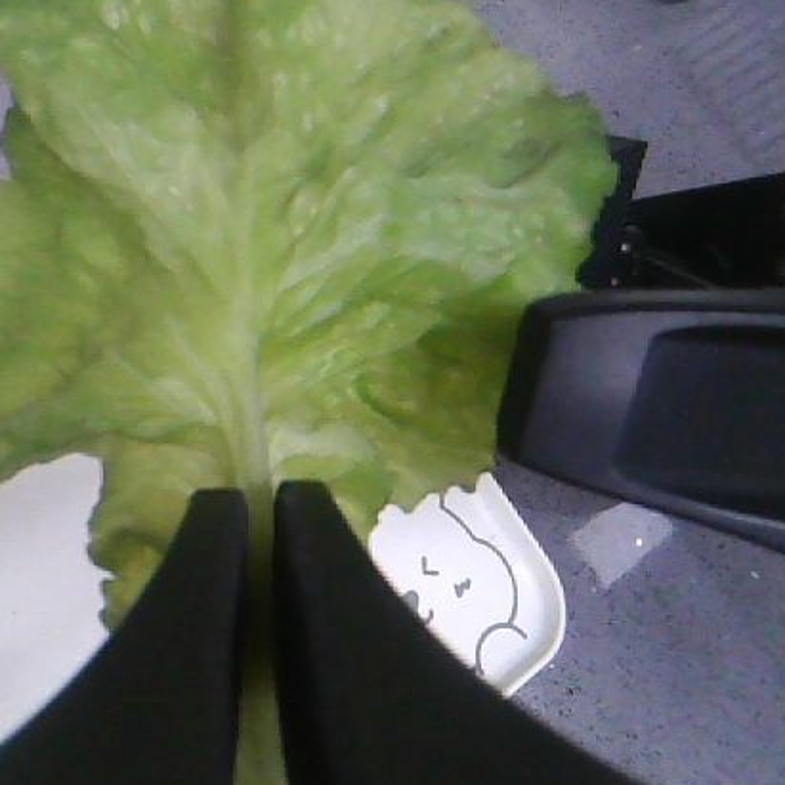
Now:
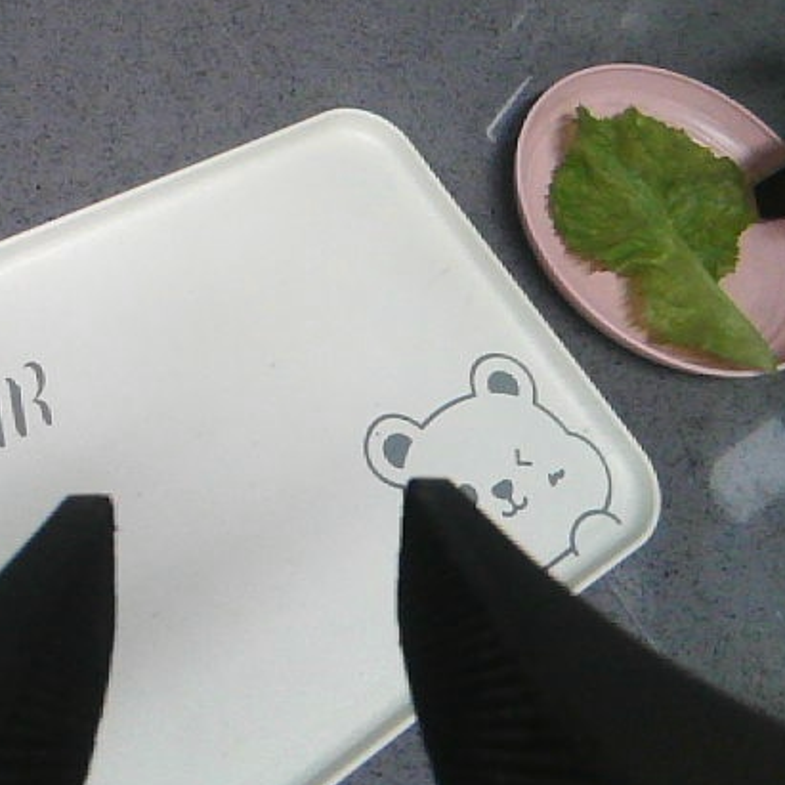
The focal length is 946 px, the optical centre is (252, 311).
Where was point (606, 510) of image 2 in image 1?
[512, 624]
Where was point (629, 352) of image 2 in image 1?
hidden
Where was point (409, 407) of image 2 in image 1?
hidden
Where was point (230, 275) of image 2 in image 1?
hidden
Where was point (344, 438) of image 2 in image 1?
hidden
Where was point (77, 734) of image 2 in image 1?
on the gripper
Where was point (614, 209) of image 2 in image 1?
hidden
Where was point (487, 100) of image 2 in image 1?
hidden
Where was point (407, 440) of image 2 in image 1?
hidden
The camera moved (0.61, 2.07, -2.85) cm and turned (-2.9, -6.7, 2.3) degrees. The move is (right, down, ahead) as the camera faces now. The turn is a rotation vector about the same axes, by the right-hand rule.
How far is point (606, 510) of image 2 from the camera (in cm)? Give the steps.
Match in image 1: (512, 624)
Lens distortion: small
Corrected for the turn = (512, 624) rotated by (2.9, 6.7, -2.3) degrees = (642, 570)
Parallax in y = 570 - 510 = 60 px
Pixels from centre = 570 - 311 = 259 px
Depth = (focal length × move down - pixels from centre × move ahead) / parallax = (946 × 2.07 - 259 × (-2.85)) / 60 = (1958.22 - (-738.15)) / 60 = 2696.37 / 60 = 44.9 cm
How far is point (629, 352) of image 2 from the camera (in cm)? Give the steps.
Match in image 1: hidden, so can't triangulate
Estimated depth ≈ 51.0 cm
